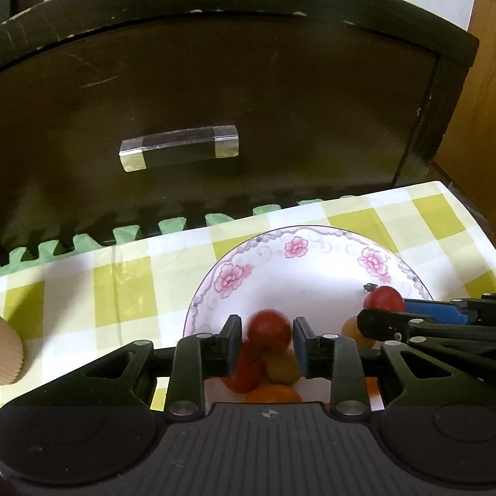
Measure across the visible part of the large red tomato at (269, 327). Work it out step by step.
True size ≈ 2.2 cm
Opposite edges: (269, 310), (269, 351)
Apparent size = 351 − 310 = 41 px
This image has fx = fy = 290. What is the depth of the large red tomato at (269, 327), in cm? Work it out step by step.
Depth = focal length × true size ÷ apparent size = 290 × 2.2 ÷ 41 = 15.6 cm
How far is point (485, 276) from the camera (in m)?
0.249
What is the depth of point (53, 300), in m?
0.200
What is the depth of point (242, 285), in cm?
21.2
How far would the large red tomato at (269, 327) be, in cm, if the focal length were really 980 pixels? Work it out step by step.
Depth = focal length × true size ÷ apparent size = 980 × 2.2 ÷ 41 = 52.6 cm
